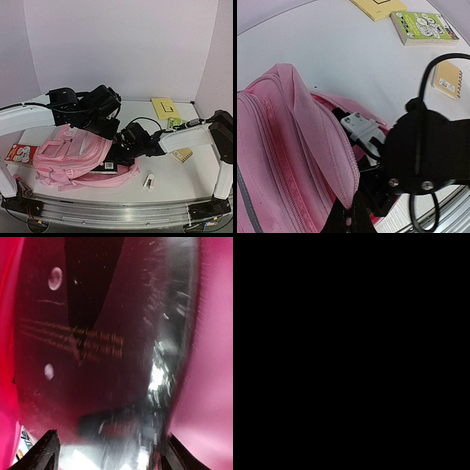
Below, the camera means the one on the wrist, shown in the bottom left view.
Distance between the point at (194, 461) and the point at (34, 458) please
Report lengths in millimeters.
Answer:
Approx. 73 mm.
Distance between the point at (45, 439) and the point at (164, 436) please
Report lengths in millimeters.
Answer:
Approx. 67 mm.
Distance between the point at (179, 451) and the point at (53, 435) please
Report lengths in millimeters.
Answer:
Approx. 71 mm.
Does the point at (34, 458) lie farther from the camera than the point at (53, 435)? Reply YES or NO.
Answer:
NO.
How much more depth does the point at (160, 447) have than the point at (194, 461)? Report lengths in millimeters.
Answer:
Approx. 26 mm.
